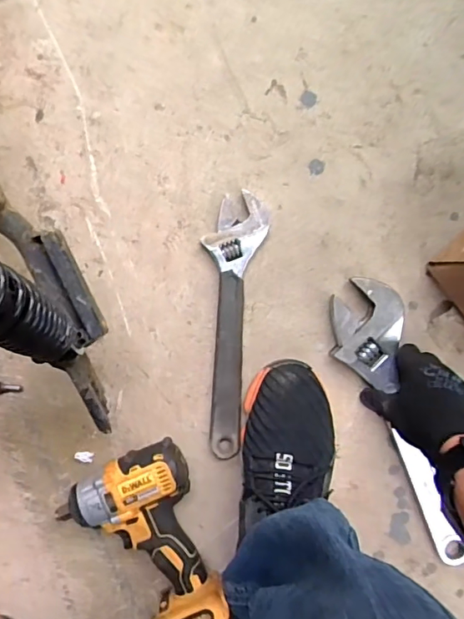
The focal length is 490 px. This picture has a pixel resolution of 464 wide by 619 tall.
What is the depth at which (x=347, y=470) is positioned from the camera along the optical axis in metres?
0.580

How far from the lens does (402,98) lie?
0.549 meters

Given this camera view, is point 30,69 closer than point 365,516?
Yes

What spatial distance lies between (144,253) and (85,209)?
8.0cm

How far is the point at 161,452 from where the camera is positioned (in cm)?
51.0

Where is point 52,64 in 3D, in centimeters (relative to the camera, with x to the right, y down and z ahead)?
(-19.4, -26.5, 52.6)

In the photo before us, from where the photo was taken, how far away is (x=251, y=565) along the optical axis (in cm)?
39.7

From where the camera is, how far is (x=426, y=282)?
1.847 feet

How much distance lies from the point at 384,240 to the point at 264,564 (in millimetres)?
366

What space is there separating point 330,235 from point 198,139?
0.602ft

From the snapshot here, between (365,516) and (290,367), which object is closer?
(290,367)

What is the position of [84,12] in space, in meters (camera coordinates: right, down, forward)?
(-0.159, -0.320, 0.523)

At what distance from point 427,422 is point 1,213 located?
0.429 meters

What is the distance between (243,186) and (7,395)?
1.157 feet

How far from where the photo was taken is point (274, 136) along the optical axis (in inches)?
21.47

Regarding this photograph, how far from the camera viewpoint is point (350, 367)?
55.1 centimetres

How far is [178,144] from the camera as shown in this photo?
0.539 meters

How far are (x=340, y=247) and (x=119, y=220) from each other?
0.251m

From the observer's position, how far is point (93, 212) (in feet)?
1.766

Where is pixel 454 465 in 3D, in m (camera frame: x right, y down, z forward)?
(0.188, 0.131, 0.409)
